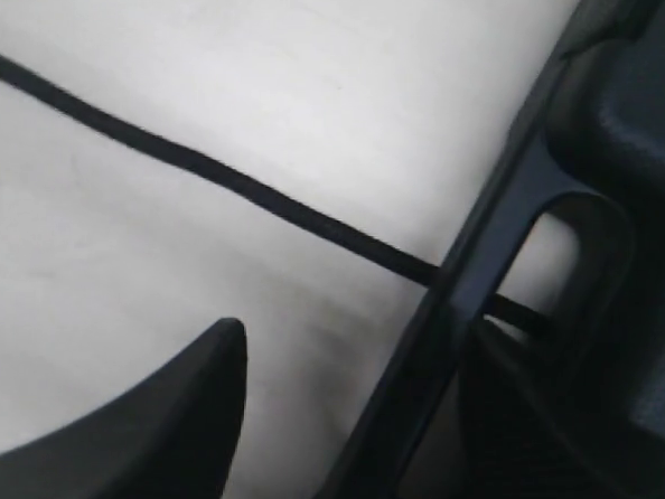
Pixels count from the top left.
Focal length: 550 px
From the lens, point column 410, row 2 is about 15.7cm away.
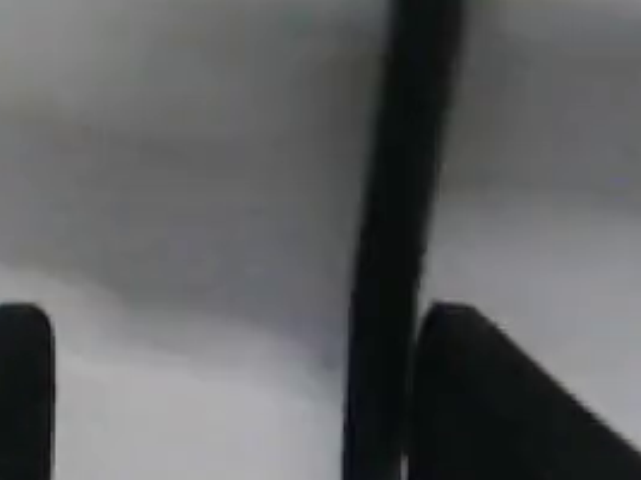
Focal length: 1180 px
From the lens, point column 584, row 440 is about 9.4cm away.
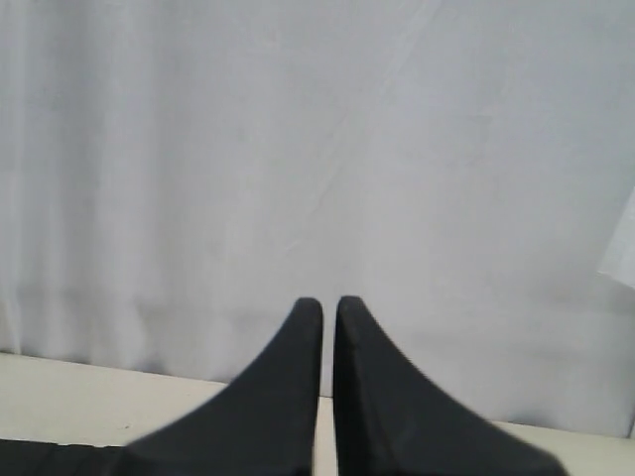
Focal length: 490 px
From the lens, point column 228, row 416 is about 6.5cm away.
